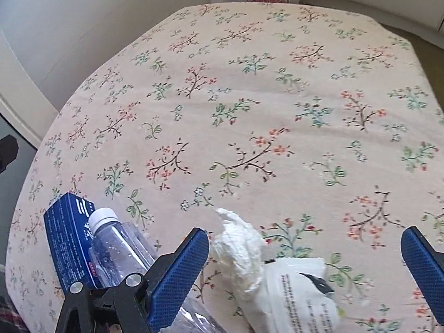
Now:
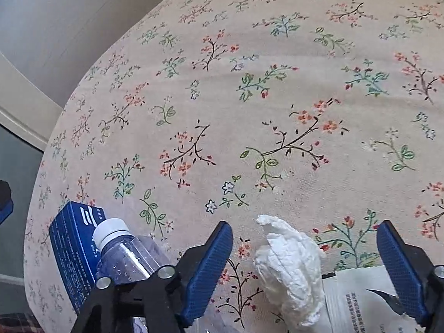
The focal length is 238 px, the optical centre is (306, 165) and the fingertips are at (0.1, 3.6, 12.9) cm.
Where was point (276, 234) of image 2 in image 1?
[229, 221]
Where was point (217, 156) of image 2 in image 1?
[192, 168]
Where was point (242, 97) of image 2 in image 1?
[215, 122]
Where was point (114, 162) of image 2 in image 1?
[107, 165]
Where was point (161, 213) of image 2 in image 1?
[145, 209]
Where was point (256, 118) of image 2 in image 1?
[224, 140]
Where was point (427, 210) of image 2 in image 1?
[354, 217]
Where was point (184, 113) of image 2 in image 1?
[168, 131]
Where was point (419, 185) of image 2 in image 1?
[348, 197]
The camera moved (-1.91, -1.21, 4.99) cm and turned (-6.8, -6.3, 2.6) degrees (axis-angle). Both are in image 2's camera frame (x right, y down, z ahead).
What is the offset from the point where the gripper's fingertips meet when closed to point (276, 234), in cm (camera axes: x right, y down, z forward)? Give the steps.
Same point in image 1: (229, 221)
Lens distortion: small
Corrected for the turn = (229, 221) rotated by (6.8, 6.3, -2.6) degrees = (260, 193)
Parallax in y = 193 - 234 = -41 px
Pixels from centre = 193 - 165 = 28 px
Depth = (focal length * move down - pixels from centre * move ahead) / parallax = (238 * (-1.21) - 28 * 4.99) / (-41) = (-287.98 - 139.72) / (-41) = -427.7 / (-41) = 10.4 cm
Right of the camera = (x - centre x) * depth / focal length = (276 - 306) * 10.4 / 238 = -1.3 cm
Down from the camera = (y - centre y) * depth / focal length = (234 - 165) * 10.4 / 238 = 3.0 cm
Offset = (right, down, depth) - fingertips = (-1.3, 3.0, 10.4) - (0.1, 3.6, 12.9) = (-1.4, -0.6, -2.5) cm
Would the fingertips close on that exact spot? maybe
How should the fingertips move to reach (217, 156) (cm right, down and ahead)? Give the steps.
Same point in image 1: (192, 168)
Lens distortion: large, but it mostly cancels out here
Corrected for the turn = (192, 168) rotated by (6.8, 6.3, -2.6) degrees = (222, 145)
Parallax in y = 145 - 156 = -11 px
Pixels from centre = 145 - 165 = -20 px
Depth = (focal length * move down - pixels from centre * move ahead) / parallax = (238 * (-1.21) - (-20) * 4.99) / (-11) = (-287.98 - (-99.8)) / (-11) = -188.18 / (-11) = 17.1 cm
Right of the camera: about -6.7 cm
Down from the camera: about -0.6 cm
Offset = (right, down, depth) - fingertips = (-6.7, -0.6, 17.1) - (0.1, 3.6, 12.9) = (-6.8, -4.2, 4.2) cm
Would the fingertips close on that exact spot? no
